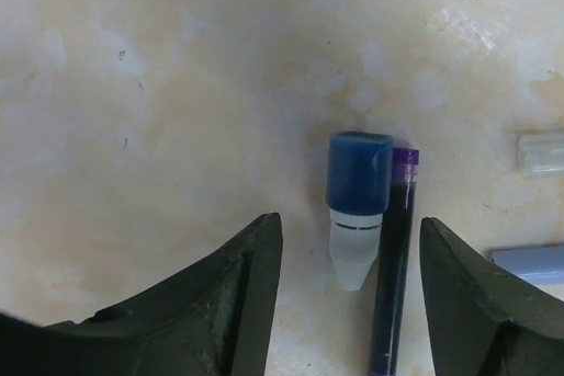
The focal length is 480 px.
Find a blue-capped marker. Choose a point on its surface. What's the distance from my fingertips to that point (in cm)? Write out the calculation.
Where the fingertips would meet: pixel (346, 230), depth ≈ 14.9 cm
Blue-capped marker: pixel (360, 149), depth ≈ 14.3 cm
Ahead = object depth − fingertip depth = 14.3 − 14.9 = -0.6 cm
Right of the fingertips ≈ 0.4 cm
Down from the fingertips ≈ -2.5 cm
Total distance = √(ahead² + right² + down²) = √((-0.6)² + 0.4² + (-2.5)²) = 2.6 cm
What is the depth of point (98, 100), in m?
0.16
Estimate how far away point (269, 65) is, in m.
0.16
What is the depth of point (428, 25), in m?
0.16
